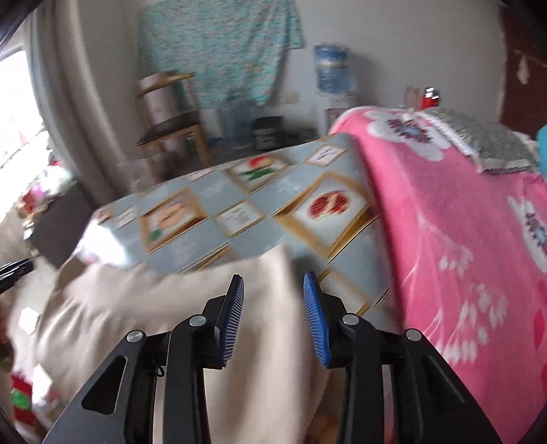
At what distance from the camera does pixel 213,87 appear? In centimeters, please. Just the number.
147.0

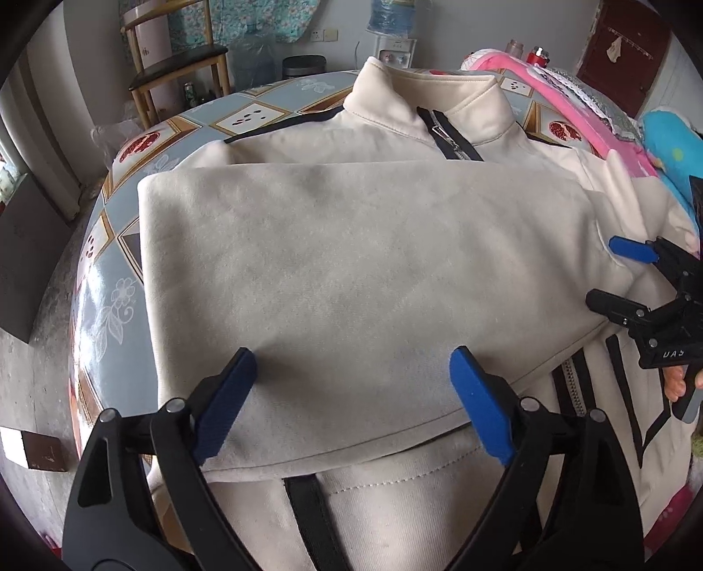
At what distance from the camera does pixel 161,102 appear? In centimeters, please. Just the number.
93.3

